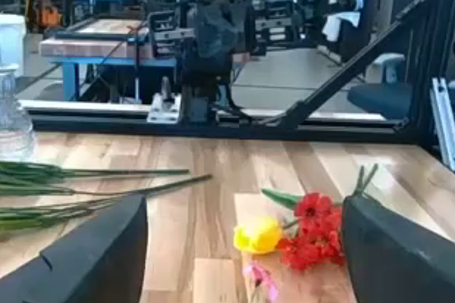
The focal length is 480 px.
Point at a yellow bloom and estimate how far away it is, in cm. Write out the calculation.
Position in the image: (257, 236)
Opposite edges: (234, 235), (282, 235)
Size in the image = 282 − 234 = 48 px
True size ≈ 4.5 cm
Depth = focal length × true size ÷ size in the image = 480 × 4.5 ÷ 48 = 45.0 cm
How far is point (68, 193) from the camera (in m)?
0.554
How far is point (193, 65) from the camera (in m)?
0.733
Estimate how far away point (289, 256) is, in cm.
42.5
